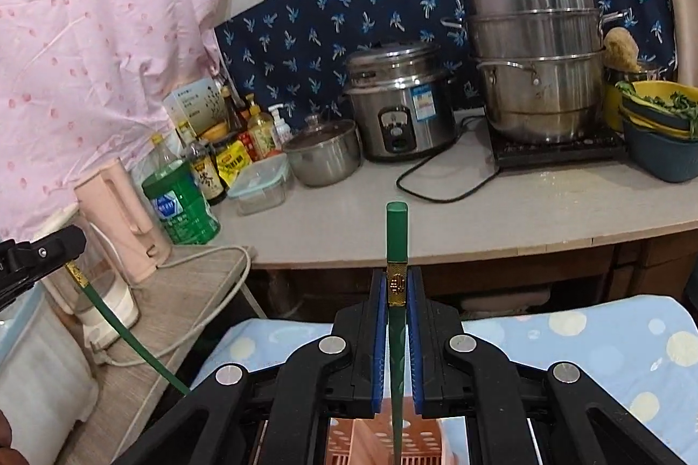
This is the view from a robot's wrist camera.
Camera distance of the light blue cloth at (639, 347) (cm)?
about 28.0 centimeters
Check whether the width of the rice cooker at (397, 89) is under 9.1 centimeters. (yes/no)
no
